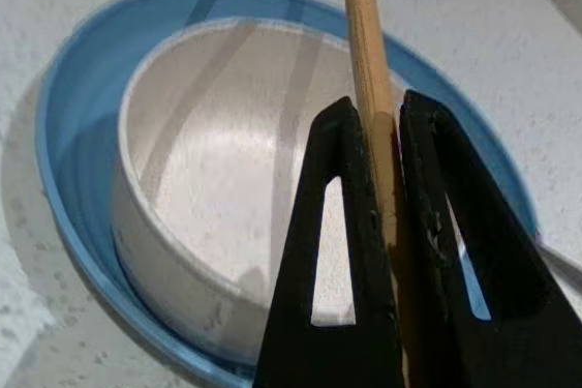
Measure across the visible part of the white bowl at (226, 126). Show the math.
Real size ≈ 10.4 cm
Edges: (157, 314), (266, 21)
Apparent size = sqrt((266 - 157)^2 + (314 - 21)^2) = 313 px
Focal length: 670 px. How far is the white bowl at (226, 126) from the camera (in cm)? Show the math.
Distance from the camera = focal length * real size / apparent size = 670 * 10.4 / 313 = 22.3 cm
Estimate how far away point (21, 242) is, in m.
0.21
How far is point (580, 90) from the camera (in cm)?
46.4
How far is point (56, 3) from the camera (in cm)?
29.1
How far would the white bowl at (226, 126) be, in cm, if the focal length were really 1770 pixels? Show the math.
Distance from the camera = focal length * real size / apparent size = 1770 * 10.4 / 313 = 58.8 cm
